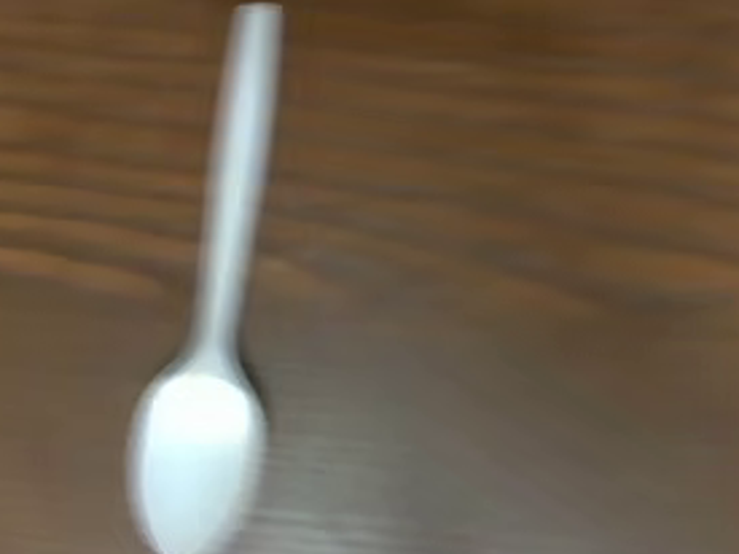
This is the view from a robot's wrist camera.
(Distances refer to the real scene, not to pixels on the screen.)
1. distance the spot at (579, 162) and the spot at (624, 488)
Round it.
about 4 inches
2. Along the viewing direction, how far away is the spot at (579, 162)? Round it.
about 10 inches
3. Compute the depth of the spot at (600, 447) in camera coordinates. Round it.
about 11 inches
